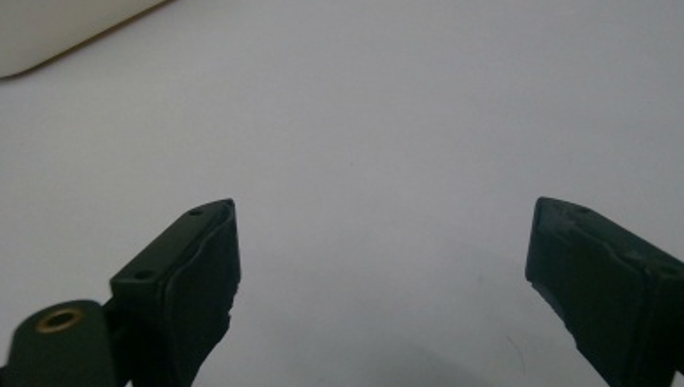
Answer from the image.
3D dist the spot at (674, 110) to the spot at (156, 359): 25 cm
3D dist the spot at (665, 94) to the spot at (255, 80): 24 cm
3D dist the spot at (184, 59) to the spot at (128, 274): 27 cm
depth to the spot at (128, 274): 7 cm
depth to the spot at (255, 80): 26 cm
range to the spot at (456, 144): 19 cm
